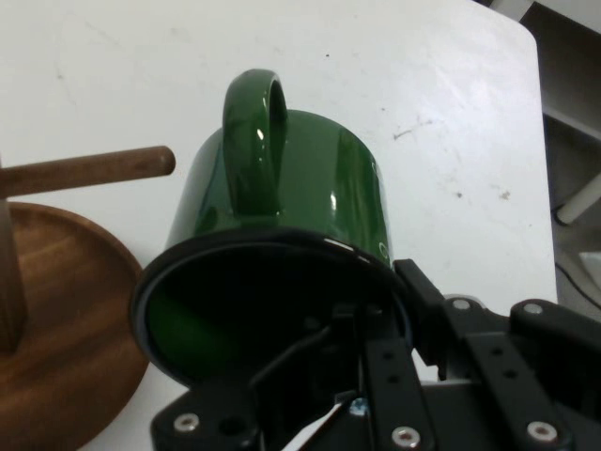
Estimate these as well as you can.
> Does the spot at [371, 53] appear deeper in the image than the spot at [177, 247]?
yes
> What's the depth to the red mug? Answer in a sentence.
I can't answer that: there isn't a red mug in the photo.
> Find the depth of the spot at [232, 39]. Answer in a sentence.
The camera is 473 mm from the spot at [232, 39].
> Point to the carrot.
This image doesn't seem to have a carrot in it.
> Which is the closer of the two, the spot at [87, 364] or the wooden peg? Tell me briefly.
The wooden peg.
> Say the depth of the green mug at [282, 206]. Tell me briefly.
Looks like 154 mm.
